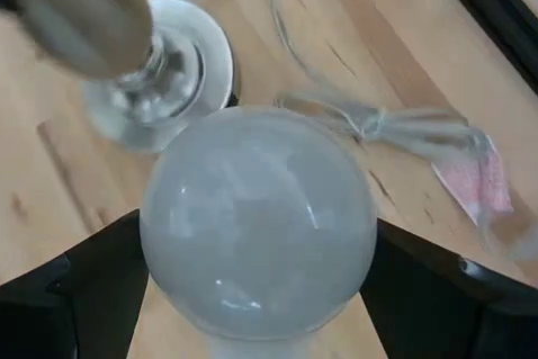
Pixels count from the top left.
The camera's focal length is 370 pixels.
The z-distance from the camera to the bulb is 75 millimetres.
